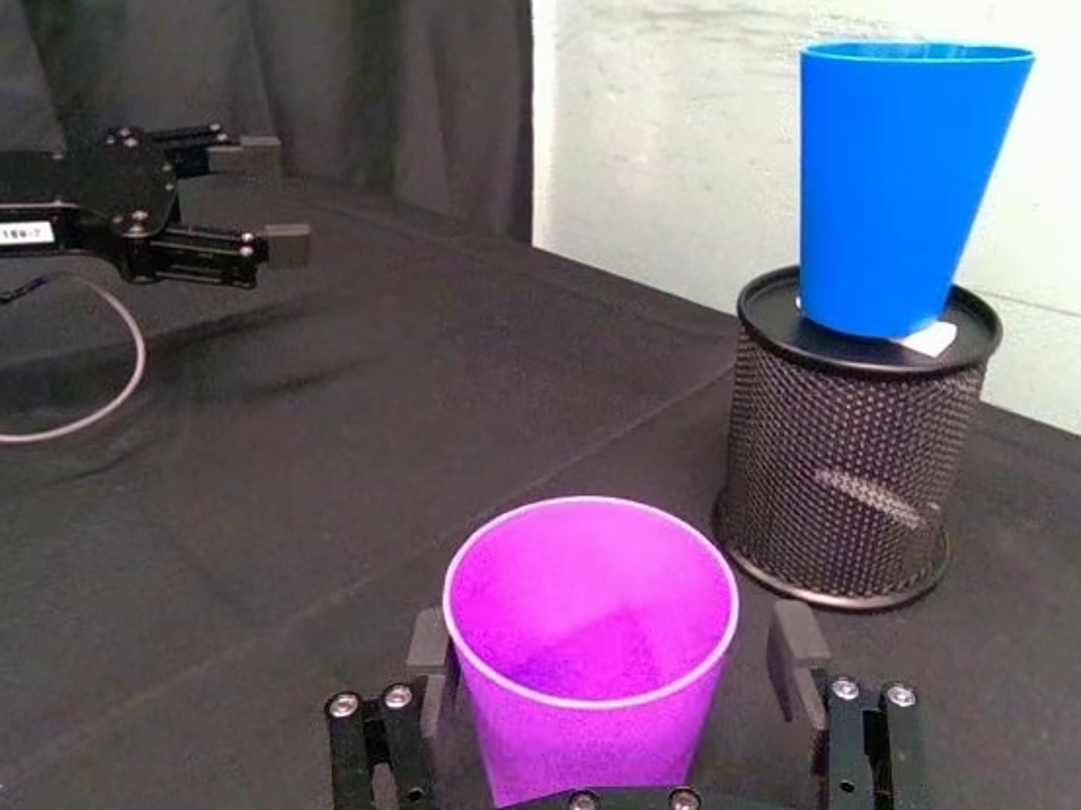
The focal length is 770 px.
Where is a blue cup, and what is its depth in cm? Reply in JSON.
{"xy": [906, 120], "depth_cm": 20.2}
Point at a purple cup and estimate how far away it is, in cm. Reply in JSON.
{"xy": [590, 604], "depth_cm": 18.7}
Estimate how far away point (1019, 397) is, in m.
0.681
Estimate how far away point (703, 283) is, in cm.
89.0
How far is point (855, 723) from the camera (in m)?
0.132
